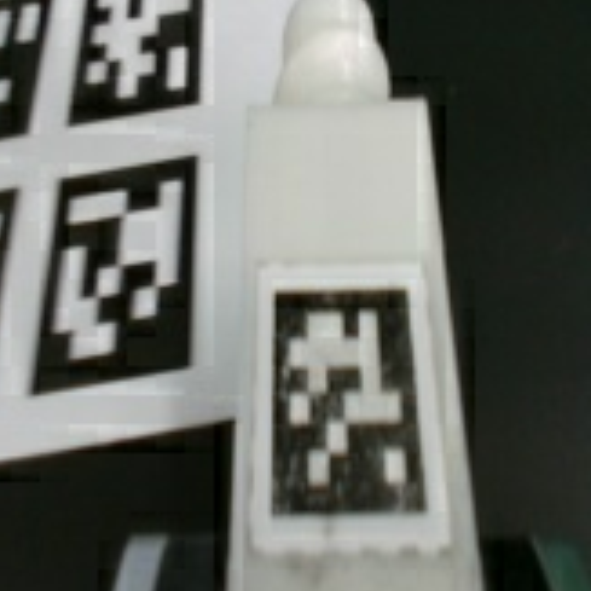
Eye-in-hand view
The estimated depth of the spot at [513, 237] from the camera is 169 millimetres.
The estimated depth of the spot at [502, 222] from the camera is 171 millimetres.
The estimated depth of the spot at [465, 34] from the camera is 199 millimetres.
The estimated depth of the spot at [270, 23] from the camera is 211 millimetres.
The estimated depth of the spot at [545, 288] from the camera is 162 millimetres.
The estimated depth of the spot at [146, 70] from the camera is 209 millimetres.
